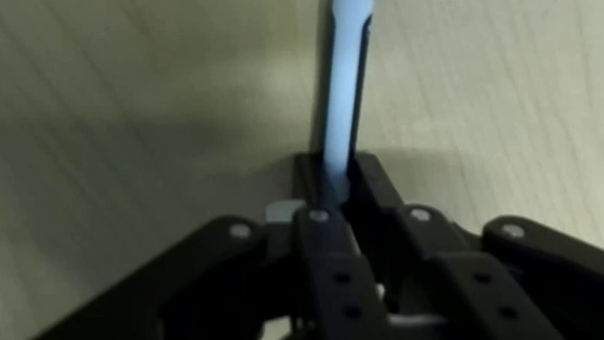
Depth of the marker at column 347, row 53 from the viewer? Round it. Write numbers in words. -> fifteen centimetres
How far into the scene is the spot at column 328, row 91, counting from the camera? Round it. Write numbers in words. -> sixteen centimetres
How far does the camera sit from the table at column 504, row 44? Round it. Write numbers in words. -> sixteen centimetres
